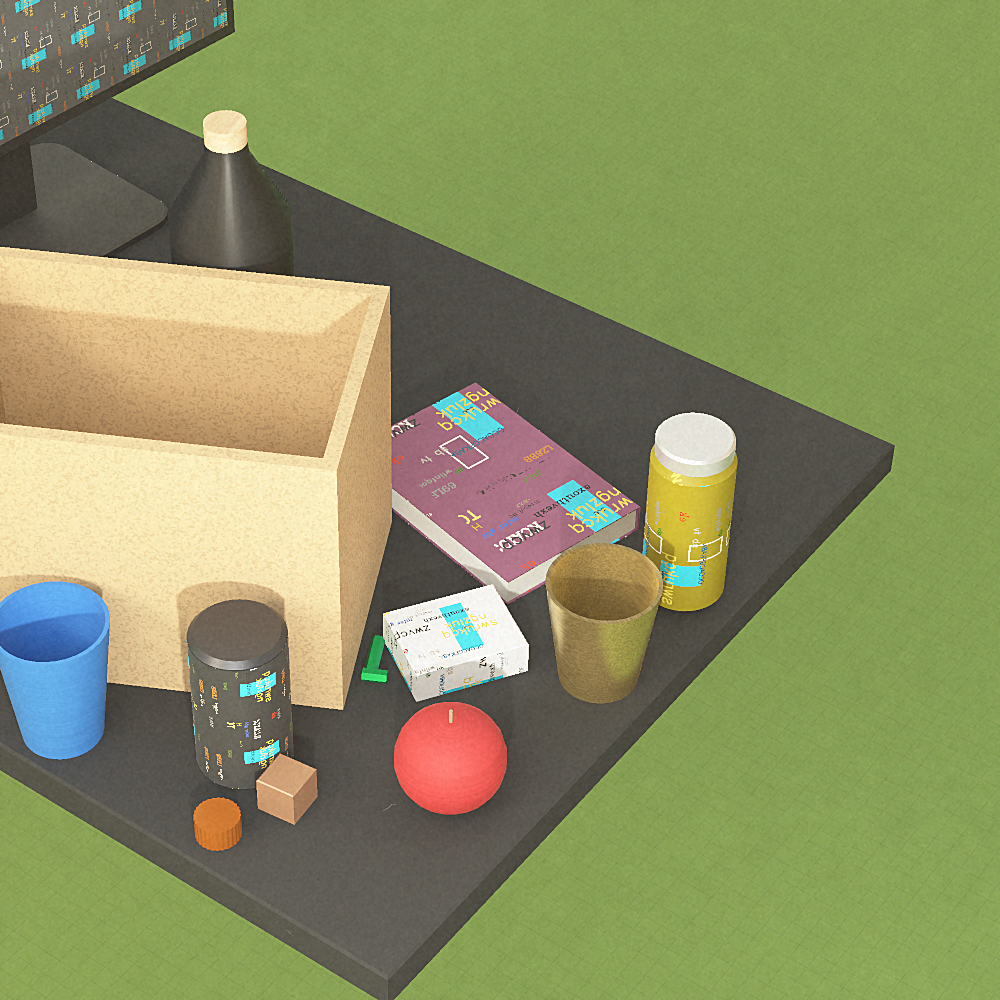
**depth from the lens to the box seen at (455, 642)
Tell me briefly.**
5.9 ft from the camera.

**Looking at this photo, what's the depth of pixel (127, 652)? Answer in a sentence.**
The depth is 5.9 ft.

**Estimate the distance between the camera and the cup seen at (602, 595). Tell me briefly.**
Looks like 6.0 ft.

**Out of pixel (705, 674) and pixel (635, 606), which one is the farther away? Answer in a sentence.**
Pixel (705, 674) is more distant.

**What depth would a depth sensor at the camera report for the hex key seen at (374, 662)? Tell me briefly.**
Close to 6.0 ft.

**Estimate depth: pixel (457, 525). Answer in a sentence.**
I'd say 6.2 ft.

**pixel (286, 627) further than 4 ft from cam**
yes

